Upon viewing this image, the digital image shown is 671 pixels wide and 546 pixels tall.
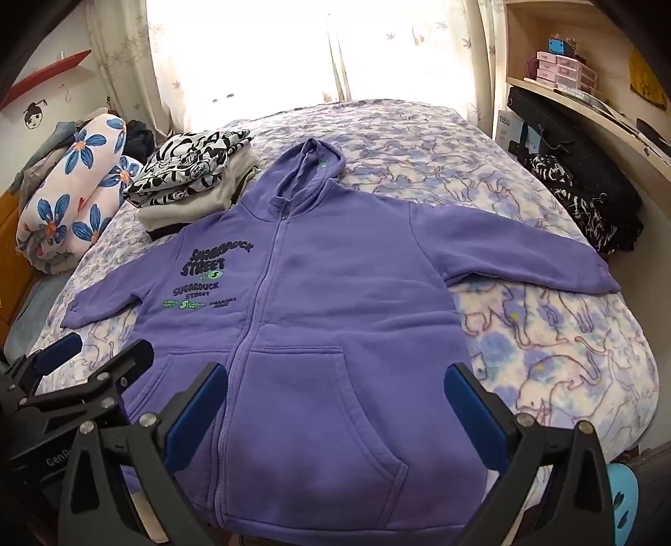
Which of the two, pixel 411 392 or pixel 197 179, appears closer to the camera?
pixel 411 392

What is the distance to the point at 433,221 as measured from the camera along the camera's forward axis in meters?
0.399

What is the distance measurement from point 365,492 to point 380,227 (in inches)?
14.59

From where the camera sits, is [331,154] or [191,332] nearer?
[191,332]

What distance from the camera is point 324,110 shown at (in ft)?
3.298

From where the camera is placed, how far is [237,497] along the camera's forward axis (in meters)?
0.167

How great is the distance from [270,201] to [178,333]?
31.4 cm

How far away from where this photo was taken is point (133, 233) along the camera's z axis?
1.926 ft

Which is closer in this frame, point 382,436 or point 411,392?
point 382,436

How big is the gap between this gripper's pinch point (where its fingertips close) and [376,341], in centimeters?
15.2

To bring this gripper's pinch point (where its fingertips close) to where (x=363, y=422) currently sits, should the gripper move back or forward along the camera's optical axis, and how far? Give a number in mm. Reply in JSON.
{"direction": "forward", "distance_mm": 79}

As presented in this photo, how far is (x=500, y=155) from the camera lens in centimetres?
55.7

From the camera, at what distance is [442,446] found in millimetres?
181

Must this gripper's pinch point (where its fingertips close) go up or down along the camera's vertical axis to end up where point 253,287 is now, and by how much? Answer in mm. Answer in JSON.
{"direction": "up", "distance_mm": 39}

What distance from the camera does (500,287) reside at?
311mm

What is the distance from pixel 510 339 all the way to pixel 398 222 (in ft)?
0.846

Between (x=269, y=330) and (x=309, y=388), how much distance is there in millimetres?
96

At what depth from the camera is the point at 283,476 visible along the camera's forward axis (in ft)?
0.584

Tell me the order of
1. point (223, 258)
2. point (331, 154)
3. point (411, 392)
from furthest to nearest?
point (331, 154) > point (223, 258) > point (411, 392)

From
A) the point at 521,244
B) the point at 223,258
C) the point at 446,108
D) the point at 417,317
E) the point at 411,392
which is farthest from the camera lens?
the point at 446,108

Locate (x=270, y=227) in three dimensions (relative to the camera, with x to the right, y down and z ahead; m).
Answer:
(-0.124, -0.115, 0.463)

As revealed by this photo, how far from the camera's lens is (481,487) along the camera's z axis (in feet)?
0.481

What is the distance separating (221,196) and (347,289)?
37.1 cm

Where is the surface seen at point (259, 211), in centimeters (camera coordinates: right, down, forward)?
(-15.7, -15.9, 49.6)

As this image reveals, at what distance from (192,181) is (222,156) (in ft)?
0.287

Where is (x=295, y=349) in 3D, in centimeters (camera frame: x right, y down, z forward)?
(-4.5, 6.7, 27.5)

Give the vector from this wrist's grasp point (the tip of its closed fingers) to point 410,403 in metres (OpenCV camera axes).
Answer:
(0.068, 0.070, 0.088)
